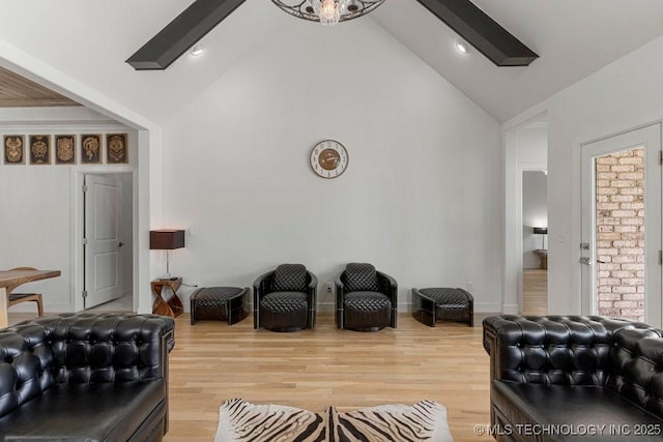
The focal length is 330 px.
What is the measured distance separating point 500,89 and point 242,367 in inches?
178

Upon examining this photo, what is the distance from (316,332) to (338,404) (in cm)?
164

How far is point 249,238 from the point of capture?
5.01 meters

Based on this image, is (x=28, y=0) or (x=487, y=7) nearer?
(x=28, y=0)

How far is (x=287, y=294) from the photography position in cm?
430

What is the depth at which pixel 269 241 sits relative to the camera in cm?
500

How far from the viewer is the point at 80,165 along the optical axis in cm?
507

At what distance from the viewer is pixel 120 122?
4727 millimetres

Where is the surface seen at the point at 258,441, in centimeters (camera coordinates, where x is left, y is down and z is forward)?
(46, 139, 206)

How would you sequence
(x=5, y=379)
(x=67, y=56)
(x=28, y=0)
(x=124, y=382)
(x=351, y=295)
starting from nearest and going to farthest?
(x=5, y=379), (x=124, y=382), (x=28, y=0), (x=67, y=56), (x=351, y=295)

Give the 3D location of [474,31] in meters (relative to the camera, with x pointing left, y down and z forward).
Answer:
(-1.48, -1.96, 3.38)

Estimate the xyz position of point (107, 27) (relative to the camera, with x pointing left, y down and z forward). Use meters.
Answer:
(2.08, -1.80, 3.04)

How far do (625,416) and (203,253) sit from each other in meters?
4.85

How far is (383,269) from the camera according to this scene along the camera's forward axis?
16.3ft

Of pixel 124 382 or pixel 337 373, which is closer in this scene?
pixel 124 382

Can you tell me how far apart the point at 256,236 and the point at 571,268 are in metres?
4.01

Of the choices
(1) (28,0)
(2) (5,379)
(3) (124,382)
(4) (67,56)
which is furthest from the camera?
(4) (67,56)

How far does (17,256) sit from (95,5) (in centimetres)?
430

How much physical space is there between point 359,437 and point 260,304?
7.75ft

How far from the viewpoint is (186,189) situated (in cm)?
501

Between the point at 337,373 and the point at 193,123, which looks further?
the point at 193,123

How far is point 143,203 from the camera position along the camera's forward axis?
15.5ft

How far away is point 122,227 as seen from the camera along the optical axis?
20.4 feet
